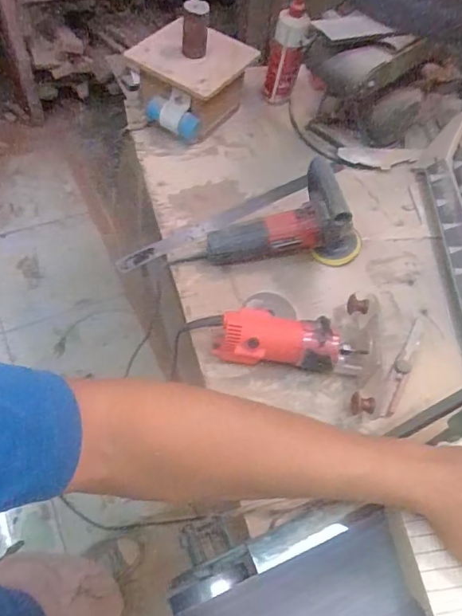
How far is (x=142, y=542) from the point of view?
1.21 m

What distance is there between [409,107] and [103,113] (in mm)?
1456

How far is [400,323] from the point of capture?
813 mm

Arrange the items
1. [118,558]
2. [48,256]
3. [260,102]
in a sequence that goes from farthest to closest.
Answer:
[48,256]
[118,558]
[260,102]

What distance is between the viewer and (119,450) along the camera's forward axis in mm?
292

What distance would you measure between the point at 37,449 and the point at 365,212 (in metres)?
0.84

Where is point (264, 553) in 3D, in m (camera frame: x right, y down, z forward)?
(0.025, 0.184, 0.369)

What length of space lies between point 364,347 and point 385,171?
18.21 inches

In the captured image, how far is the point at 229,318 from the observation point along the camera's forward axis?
70.2 cm

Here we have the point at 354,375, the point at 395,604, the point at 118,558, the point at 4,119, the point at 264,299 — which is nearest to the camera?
the point at 395,604

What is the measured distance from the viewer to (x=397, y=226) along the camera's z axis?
93.0 cm

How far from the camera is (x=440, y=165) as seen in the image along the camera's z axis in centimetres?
95.5

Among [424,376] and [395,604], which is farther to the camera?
[424,376]

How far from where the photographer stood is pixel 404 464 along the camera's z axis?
333 mm

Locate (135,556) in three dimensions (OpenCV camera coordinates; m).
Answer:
(-0.234, 0.606, 1.192)

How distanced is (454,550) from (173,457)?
204 millimetres

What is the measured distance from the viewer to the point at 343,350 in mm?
722

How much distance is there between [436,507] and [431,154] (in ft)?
2.80

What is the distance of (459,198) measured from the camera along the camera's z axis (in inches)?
36.07

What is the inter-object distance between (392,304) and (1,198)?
60.85 inches

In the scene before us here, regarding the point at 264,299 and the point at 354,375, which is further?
the point at 264,299

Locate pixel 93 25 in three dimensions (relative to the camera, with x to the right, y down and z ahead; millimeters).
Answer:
(-549, -1130, 1916)

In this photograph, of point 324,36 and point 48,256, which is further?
point 48,256
